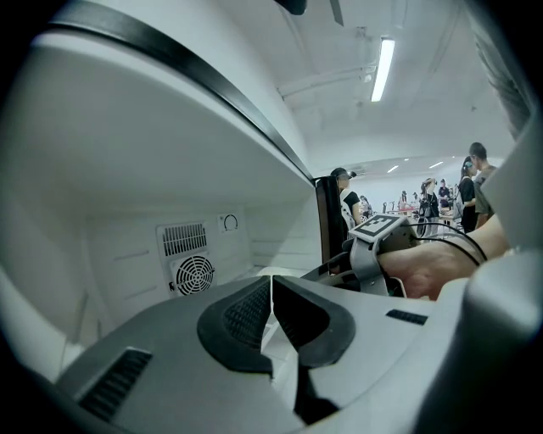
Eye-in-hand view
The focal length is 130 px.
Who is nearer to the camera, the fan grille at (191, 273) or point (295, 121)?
the fan grille at (191, 273)

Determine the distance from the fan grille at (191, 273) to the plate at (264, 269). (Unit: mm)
Somewhere around 190 millimeters.

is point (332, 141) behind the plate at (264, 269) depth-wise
Yes.

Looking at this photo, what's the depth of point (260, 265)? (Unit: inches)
The camera is 13.7 inches from point (260, 265).

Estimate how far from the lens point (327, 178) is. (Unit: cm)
Roughly 28.2 centimeters.

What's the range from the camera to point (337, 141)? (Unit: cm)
260.8 centimeters.

